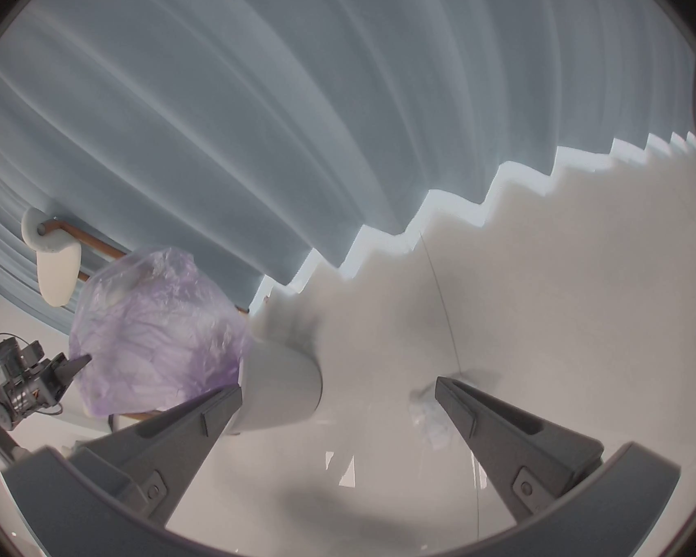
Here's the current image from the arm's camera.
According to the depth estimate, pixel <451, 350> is 0.35m from the camera.
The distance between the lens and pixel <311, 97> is 0.24m.
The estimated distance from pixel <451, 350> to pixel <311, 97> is 0.46m.
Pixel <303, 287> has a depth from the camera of 0.63m.
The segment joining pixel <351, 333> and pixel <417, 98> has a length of 0.48m.
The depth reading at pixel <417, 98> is 0.28m.
